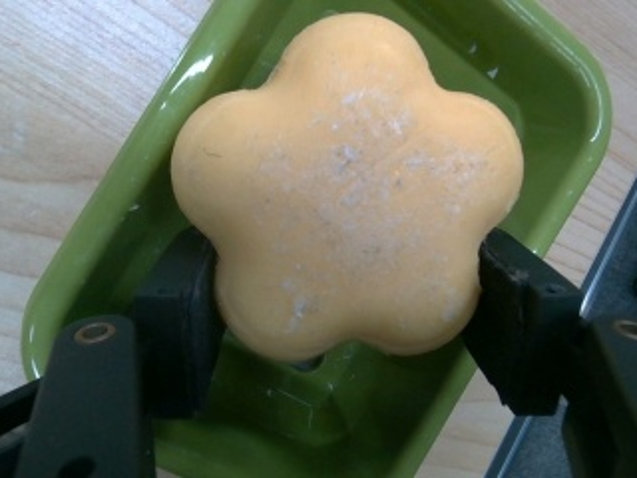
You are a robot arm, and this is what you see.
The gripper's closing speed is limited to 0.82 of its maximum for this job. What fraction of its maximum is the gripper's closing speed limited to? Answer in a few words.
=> 0.82 of its maximum
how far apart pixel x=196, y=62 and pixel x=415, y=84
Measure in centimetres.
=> 3.7cm.
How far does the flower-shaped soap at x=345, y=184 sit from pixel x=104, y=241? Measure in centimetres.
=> 4.4cm.
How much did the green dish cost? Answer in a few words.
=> Can't tell from the photo.
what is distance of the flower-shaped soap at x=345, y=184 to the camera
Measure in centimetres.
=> 7.0cm.
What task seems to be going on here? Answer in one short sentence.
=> The gripper seems to be picking up or putting down a flower-shaped object at a green dish.
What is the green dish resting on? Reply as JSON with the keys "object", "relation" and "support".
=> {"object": "green dish", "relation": "on", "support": "light wood-grain surface"}
